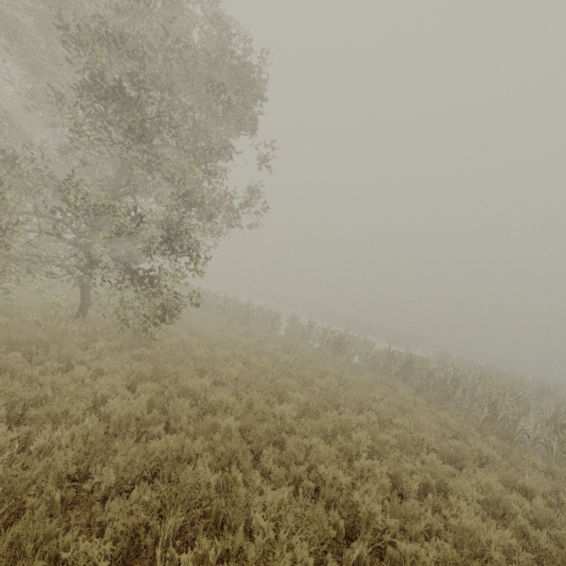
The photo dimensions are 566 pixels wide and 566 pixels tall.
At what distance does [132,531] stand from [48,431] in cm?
228

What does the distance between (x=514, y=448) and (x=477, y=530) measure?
23.5 feet

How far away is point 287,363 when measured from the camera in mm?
12258

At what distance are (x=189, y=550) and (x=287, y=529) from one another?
1289 mm

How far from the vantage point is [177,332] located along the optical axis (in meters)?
11.8

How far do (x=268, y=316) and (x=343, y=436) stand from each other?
46.6ft

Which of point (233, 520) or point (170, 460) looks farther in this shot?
point (170, 460)

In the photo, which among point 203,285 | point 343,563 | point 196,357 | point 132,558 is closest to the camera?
point 132,558

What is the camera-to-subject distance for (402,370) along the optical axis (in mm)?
15000

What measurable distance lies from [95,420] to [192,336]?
7.44 meters

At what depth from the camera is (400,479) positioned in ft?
19.0

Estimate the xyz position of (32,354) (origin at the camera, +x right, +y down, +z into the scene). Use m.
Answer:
(-6.43, 1.83, 7.26)

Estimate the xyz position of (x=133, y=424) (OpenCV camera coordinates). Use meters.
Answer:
(-2.56, 2.44, 4.86)

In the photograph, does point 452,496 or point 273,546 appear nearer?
point 273,546

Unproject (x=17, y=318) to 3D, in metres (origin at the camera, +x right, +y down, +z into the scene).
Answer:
(-8.00, 1.08, 8.52)

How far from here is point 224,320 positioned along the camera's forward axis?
60.1 ft

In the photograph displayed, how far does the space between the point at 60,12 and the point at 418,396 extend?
16523 mm

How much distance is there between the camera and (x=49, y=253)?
7695 mm

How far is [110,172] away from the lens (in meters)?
10.2

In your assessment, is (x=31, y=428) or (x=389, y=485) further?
(x=389, y=485)

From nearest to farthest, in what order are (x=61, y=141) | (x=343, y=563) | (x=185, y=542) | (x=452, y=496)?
(x=185, y=542) → (x=343, y=563) → (x=452, y=496) → (x=61, y=141)

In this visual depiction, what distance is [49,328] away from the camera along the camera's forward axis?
8.46m

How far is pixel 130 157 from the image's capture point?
25.1ft
